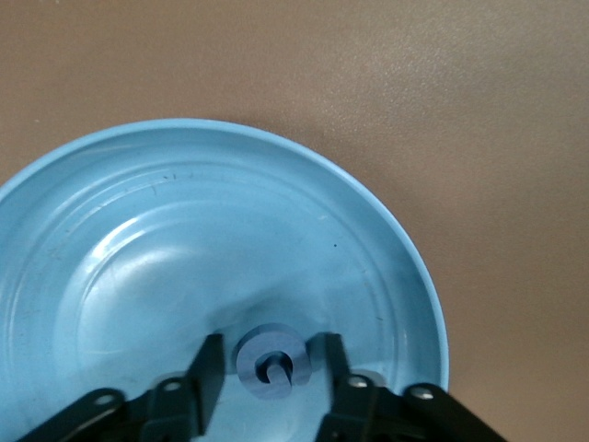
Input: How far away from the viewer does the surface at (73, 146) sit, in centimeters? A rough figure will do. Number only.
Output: 12
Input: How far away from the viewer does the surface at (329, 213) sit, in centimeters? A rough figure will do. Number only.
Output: 14
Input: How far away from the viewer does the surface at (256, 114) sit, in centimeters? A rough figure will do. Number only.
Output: 15
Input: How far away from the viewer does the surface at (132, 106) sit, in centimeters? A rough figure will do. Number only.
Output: 15
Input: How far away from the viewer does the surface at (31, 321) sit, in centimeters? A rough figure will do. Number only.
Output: 15
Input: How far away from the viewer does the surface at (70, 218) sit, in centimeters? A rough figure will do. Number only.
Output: 14
